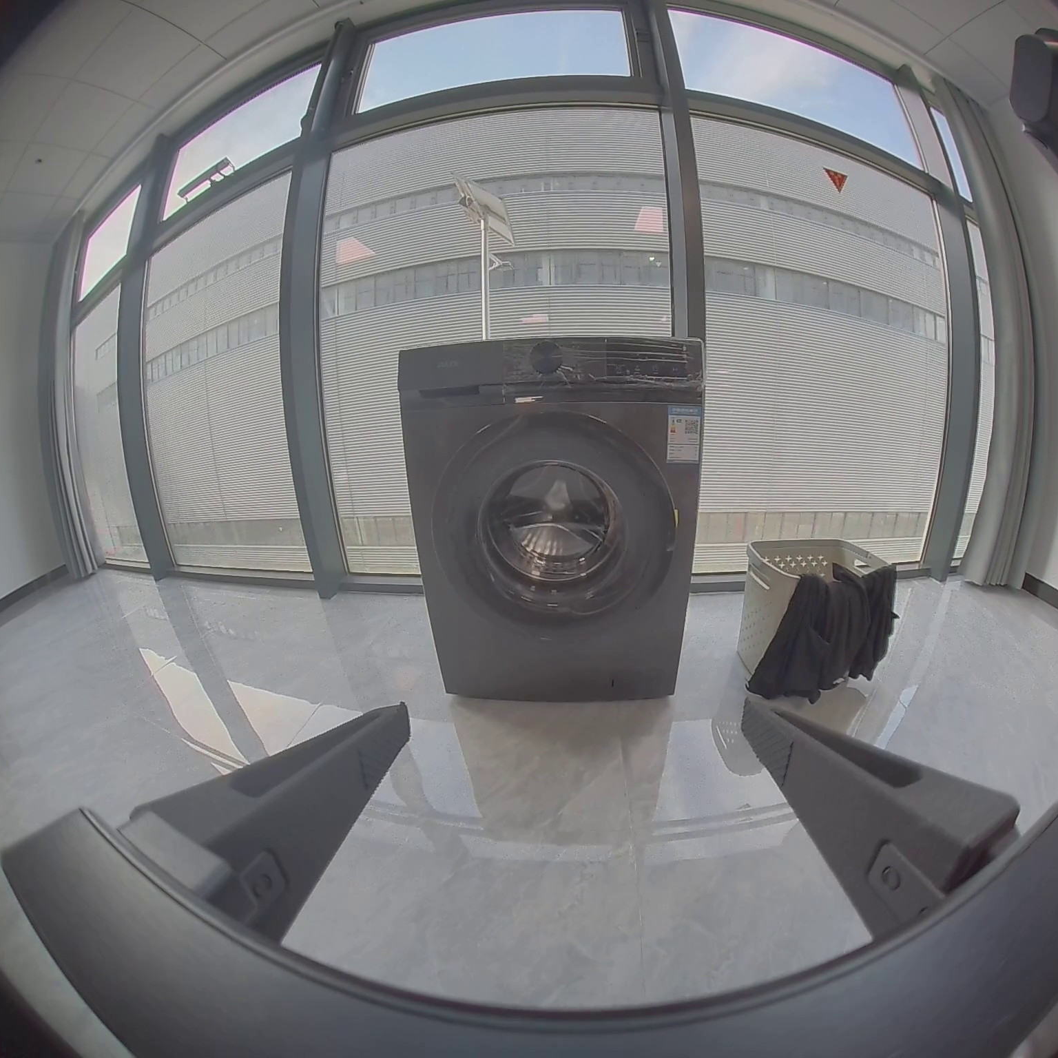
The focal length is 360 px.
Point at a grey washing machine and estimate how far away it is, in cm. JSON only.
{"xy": [552, 457], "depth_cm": 62.2}
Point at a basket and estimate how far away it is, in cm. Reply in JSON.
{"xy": [772, 589], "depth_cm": 76.1}
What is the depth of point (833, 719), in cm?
67.5
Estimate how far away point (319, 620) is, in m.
1.150
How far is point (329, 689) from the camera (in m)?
0.821
